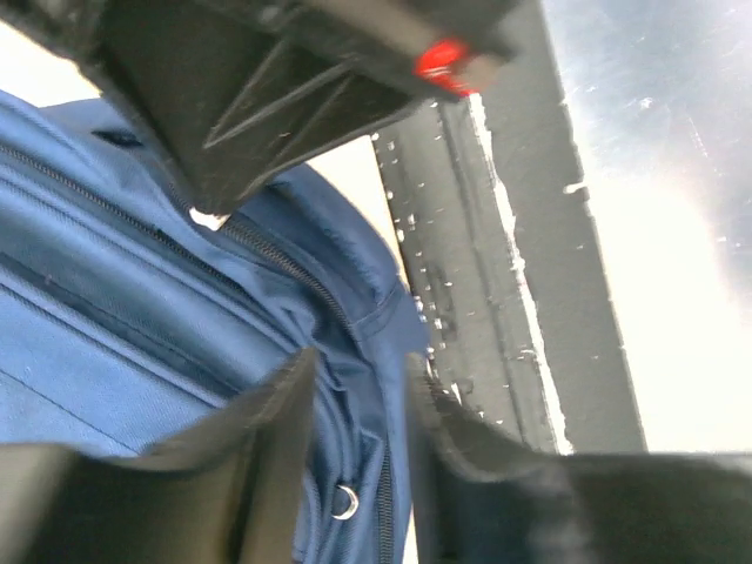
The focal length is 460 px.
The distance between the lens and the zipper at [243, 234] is 15.9 cm.
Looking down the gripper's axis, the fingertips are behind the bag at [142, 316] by 1.5 cm.
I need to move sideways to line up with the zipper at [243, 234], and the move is 4.0 cm to the left.
